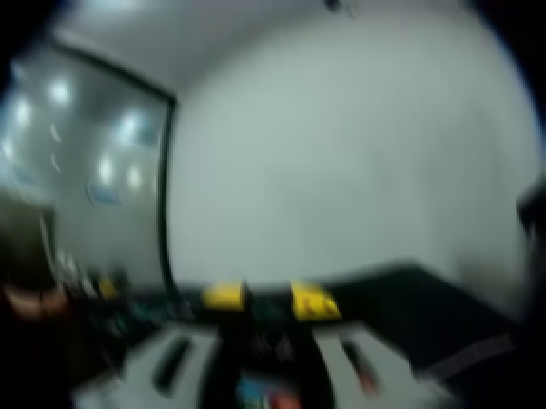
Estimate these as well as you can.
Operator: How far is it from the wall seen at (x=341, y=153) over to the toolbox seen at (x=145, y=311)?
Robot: Somewhere around 76.6 cm.
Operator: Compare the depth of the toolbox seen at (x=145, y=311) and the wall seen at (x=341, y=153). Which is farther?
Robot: It's the wall.
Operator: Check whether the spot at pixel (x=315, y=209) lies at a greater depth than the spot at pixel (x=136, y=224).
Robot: no
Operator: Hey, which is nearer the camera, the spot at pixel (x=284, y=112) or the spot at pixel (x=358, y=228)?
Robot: Pretty sure it's the spot at pixel (x=358, y=228).
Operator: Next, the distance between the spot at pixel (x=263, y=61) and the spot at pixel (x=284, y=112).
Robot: That's roughly 51.9 cm.
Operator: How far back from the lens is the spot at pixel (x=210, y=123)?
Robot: Its depth is about 99.0 cm.
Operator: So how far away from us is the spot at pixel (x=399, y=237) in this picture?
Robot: About 46.9 cm.
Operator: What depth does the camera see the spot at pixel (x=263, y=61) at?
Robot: Depth: 88.1 cm.
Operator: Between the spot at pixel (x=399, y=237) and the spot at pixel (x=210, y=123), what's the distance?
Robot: 112.2 cm or so.
